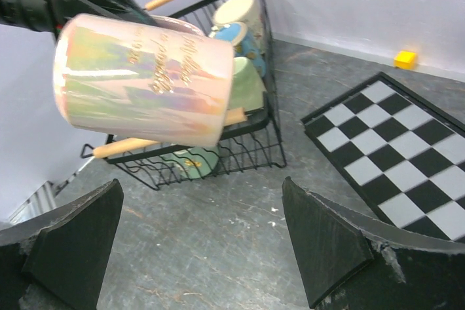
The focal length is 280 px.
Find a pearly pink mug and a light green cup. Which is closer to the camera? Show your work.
Pearly pink mug: pixel (143, 75), depth ≈ 18.0 cm
Light green cup: pixel (249, 88), depth ≈ 52.7 cm
Compare the depths: 18.0 < 52.7
Closer to the camera: pearly pink mug
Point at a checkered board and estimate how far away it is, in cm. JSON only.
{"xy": [405, 153], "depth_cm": 39.1}
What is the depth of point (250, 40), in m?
0.562
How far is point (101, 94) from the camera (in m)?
0.183
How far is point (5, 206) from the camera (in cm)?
79.1
